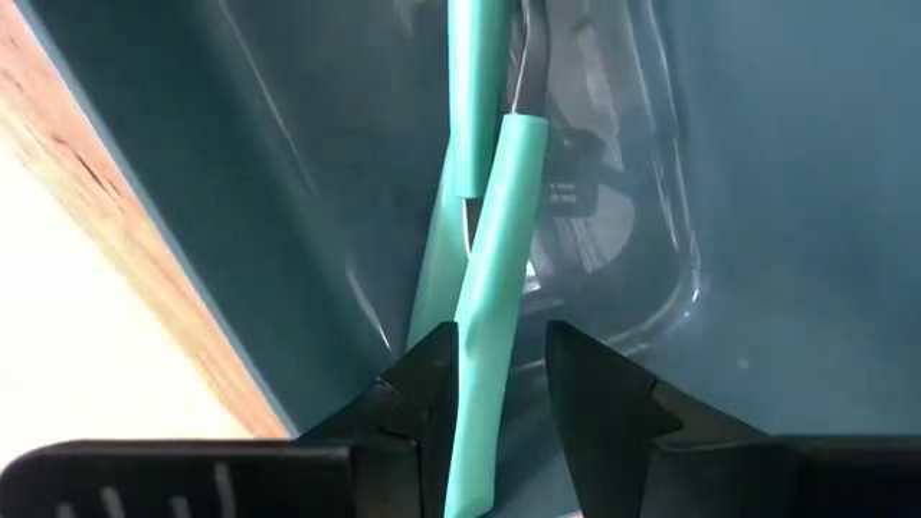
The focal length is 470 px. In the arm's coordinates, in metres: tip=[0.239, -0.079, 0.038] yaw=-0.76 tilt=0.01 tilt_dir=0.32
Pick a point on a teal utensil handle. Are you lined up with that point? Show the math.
Teal utensil handle: at (494, 279)
Where the gripper would land: (505, 339)
Gap right in the picture ≈ -0.003 m
Gap up in the picture ≈ 0.015 m
Picture right, in the arm's axes = (cos(yaw), sin(yaw)) = (cos(-0.76), sin(-0.76)) = (0.725, -0.689)
Picture up, in the arm's axes = (-sin(yaw), cos(yaw)) = (0.689, 0.725)
Move = gap right × picture right + gap up × picture up = -0.003 × (0.725, -0.689) + 0.015 × (0.689, 0.725) = (0.008, 0.013) m
New position = tip + move = (0.239, -0.079) + (0.008, 0.013) = (0.247, -0.066) m
Distance to move = √(0.008² + 0.013²) = 0.015 m
Lined up (within 0.02 m)? 0.015 < 0.02, so yes
